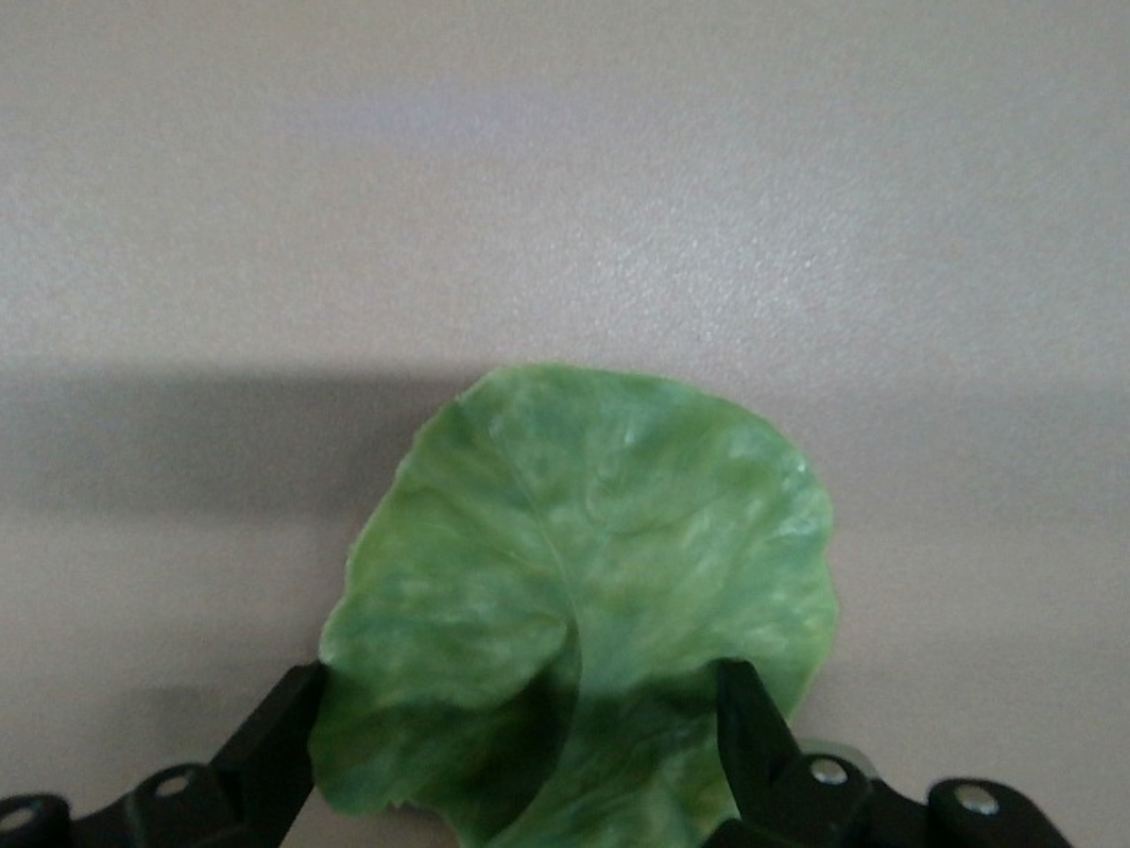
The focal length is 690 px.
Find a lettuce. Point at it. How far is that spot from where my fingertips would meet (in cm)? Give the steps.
Where the fingertips would meet: pixel (523, 675), depth ≈ 16.4 cm
Lettuce: pixel (585, 601), depth ≈ 13.4 cm
Ahead = object depth - fingertip depth = 13.4 - 16.4 = -3.0 cm
Right of the fingertips ≈ 1.4 cm
Down from the fingertips ≈ -2.6 cm
Straight-line distance = sqrt(ahead^2 + right^2 + down^2) = sqrt((-3.0)^2 + 1.4^2 + (-2.6)^2) = 4.2 cm
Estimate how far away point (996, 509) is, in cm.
14.9
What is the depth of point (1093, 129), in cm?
14.2
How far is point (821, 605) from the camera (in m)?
0.141
